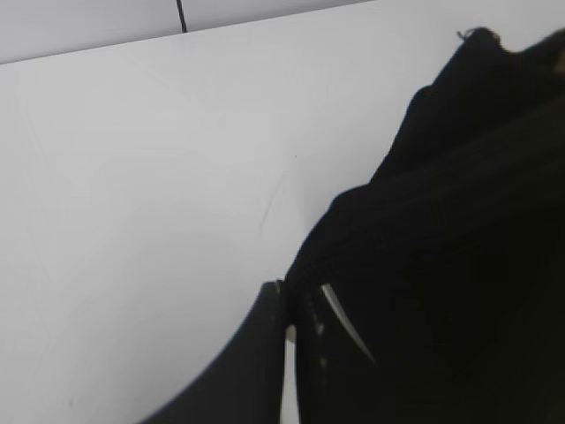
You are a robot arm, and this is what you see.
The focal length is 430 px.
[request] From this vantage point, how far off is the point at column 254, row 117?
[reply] 15.7 inches.
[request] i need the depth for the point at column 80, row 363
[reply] 11.2 inches.
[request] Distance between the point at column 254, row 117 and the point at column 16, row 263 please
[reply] 8.9 inches.
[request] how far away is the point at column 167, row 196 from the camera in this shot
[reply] 14.0 inches.
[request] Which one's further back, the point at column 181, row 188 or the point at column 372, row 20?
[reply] The point at column 372, row 20.
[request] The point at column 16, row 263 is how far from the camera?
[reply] 12.9 inches.
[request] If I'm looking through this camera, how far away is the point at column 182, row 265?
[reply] 12.6 inches.
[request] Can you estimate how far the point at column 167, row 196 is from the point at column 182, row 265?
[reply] 2.6 inches.
